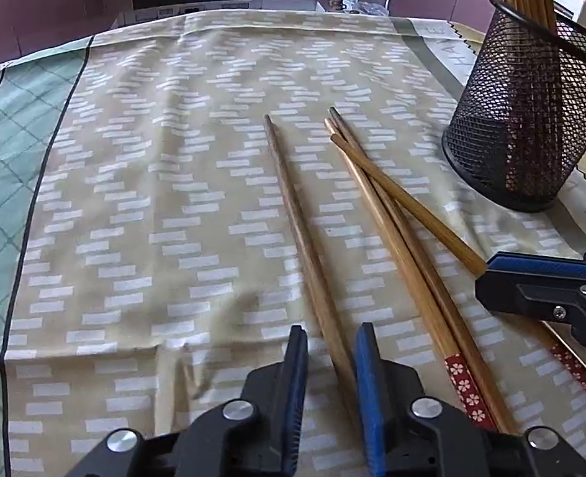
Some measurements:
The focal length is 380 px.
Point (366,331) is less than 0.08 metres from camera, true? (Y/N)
N

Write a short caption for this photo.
A robot gripper reaches for a wooden chopstick on a patterned tablecloth.

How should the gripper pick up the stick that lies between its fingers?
Close the fingers gently on both sides of the stick and lift it slowly so it doesn't roll or slip.

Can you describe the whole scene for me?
Several thin wooden sticks that look like chopsticks lie on a beige cloth with a pattern of pale dashes. A black mesh holder with more sticks in it stands at the upper right. Dark gripper fingers come in from the bottom, with one stick between them, and another dark mechanical part shows at the right edge.

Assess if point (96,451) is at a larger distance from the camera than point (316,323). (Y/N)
N

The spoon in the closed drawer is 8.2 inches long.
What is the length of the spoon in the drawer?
8.2 inches

